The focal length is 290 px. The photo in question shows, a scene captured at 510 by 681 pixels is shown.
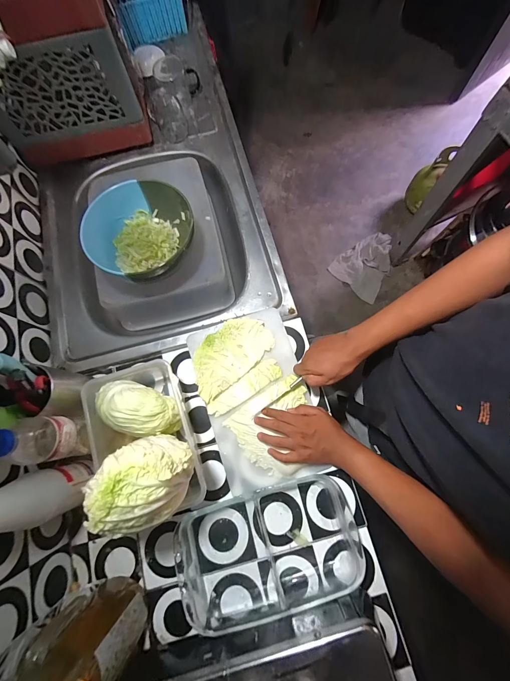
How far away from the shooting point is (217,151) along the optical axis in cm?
70.9

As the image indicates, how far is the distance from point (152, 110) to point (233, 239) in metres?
0.368

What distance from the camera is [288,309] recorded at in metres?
0.587

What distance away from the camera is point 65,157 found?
66.5 cm

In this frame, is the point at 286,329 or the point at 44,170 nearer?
the point at 286,329

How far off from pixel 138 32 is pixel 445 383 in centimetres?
108.3

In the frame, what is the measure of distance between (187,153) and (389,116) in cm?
162.4

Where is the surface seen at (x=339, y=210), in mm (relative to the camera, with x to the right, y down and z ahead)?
(463, -709, 1559)

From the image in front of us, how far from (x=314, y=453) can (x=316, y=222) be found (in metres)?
1.368

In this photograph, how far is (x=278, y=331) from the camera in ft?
1.906

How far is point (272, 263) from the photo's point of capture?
0.619 metres

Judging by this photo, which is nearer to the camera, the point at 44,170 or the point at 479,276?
the point at 479,276

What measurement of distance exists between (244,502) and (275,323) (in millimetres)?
337

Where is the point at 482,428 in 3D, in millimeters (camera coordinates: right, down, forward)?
(198, 76, 249)

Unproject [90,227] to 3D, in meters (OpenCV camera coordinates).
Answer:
(-0.296, -0.203, 0.516)

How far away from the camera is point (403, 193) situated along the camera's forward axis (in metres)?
1.548

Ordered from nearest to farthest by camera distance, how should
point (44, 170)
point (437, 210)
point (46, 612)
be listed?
point (46, 612), point (44, 170), point (437, 210)

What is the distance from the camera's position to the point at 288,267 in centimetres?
145.0

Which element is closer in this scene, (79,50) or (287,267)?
(79,50)

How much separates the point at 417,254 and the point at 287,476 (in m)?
1.366

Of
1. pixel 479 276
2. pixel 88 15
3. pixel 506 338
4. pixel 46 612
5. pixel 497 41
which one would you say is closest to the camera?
pixel 506 338

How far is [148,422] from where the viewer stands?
43.8 centimetres

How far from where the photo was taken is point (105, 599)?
0.454 metres
